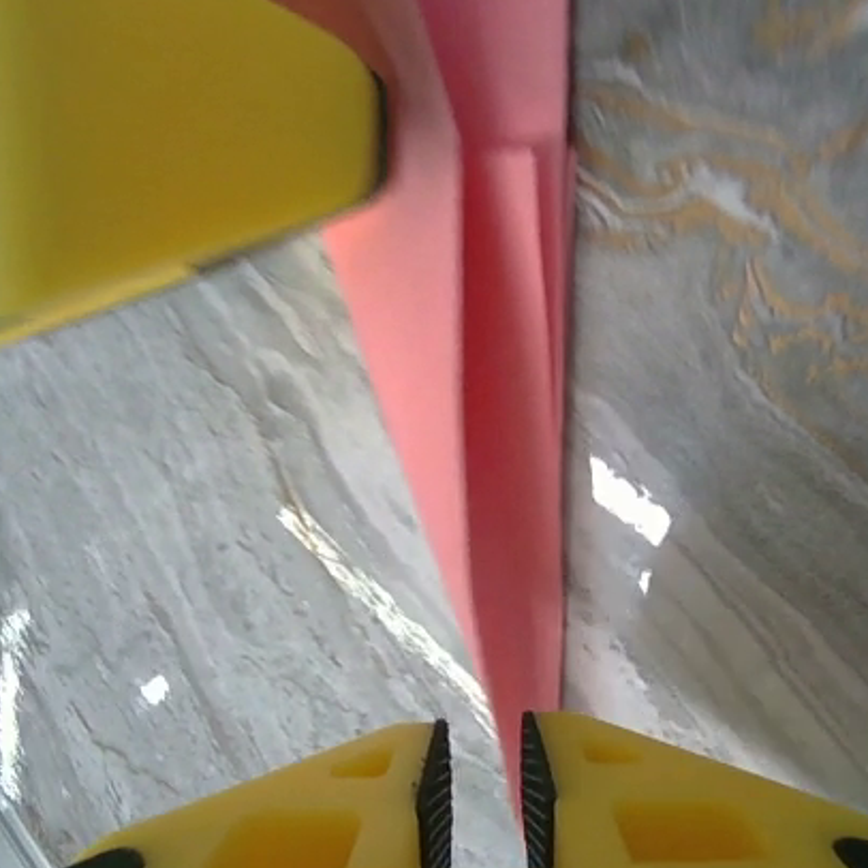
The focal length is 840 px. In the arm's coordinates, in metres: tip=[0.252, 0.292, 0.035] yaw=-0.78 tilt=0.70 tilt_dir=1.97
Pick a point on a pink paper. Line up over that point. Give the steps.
Pink paper: at (505, 353)
Spot straight below the gripper: (587, 677)
Error right in the image ≈ -0.009 m
Error up in the image ≈ 0.043 m
Image right, in the arm's axes = (cos(yaw), sin(yaw)) = (cos(-0.78), sin(-0.78)) = (0.711, -0.703)
Image up, in the arm's axes = (-sin(yaw), cos(yaw)) = (0.703, 0.711)
Move = error right × image right + error up × image up = -0.009 × (0.711, -0.703) + 0.043 × (0.703, 0.711) = (0.024, 0.037) m
Goal = tip + move = (0.252, 0.292) + (0.024, 0.037) = (0.276, 0.329) m
Distance to move = √(0.024² + 0.037²) = 0.044 m
Lined up to begin with (within 0.02 m)? 0.044 ≥ 0.02, so no
